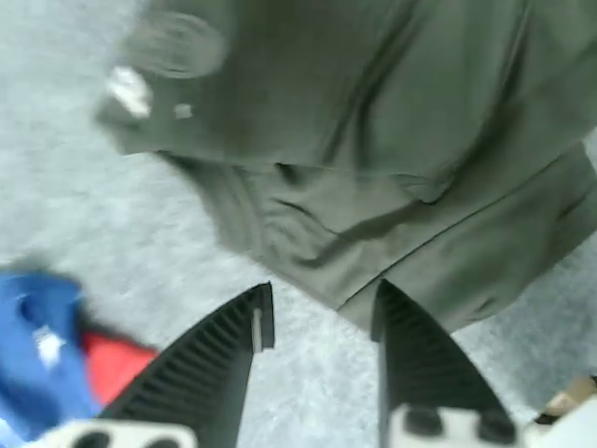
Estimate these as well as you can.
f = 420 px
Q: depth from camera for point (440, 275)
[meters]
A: 0.210 meters
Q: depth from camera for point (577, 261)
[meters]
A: 0.211 meters
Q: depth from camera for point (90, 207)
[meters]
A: 0.219 meters
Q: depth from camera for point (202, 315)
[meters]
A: 0.236 meters
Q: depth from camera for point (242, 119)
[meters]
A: 0.188 meters
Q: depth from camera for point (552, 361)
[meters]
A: 0.227 meters
